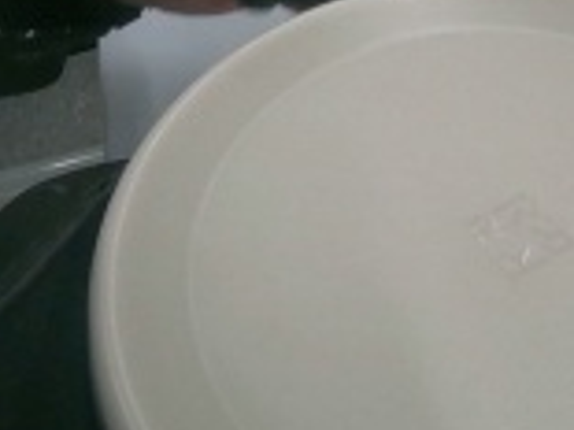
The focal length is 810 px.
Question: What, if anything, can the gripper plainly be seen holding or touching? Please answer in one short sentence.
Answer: The gripper cannot plainly be seen holding or touching anything.

Question: Taking depth into account, what's the distance between point x=353, y=298 and point x=375, y=190? Tell me briefly.
Answer: It's about 1.2 cm.

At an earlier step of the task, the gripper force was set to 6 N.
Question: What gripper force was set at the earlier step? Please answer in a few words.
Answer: A force of 6 N

Question: Between the lid located at x=531, y=305 and point x=346, y=24, what's the distance? Tell me briefly.
Answer: Close to 3.9 cm.

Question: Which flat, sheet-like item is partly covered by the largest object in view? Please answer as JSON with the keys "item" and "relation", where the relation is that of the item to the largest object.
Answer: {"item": "white sheet", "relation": "behind"}

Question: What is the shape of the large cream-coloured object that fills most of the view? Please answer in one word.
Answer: Round

